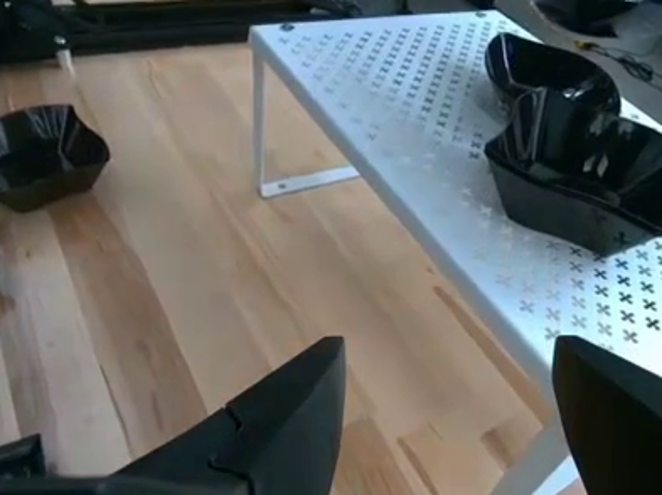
- Suppose I mirror this picture across its vertical axis. Would the small black dish near (31, 154) then appear on the left or right?
= right
- Would someone who claims the glossy black wavy-edged plate near (588, 169) lies left of the image centre be mistaken?
= yes
